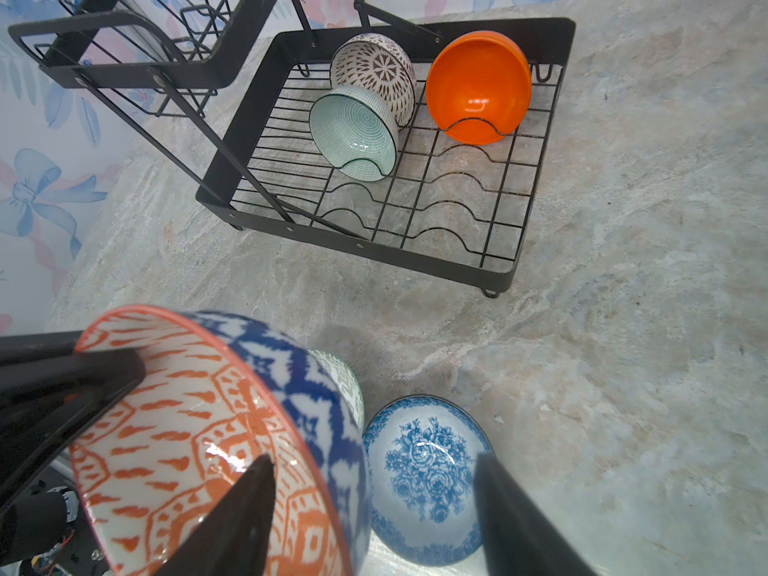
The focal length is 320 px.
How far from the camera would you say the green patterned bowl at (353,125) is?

16 inches

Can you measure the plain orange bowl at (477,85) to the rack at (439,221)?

6 inches

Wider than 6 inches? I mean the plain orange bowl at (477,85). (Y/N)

N

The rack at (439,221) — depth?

15 inches

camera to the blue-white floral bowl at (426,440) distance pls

12 inches

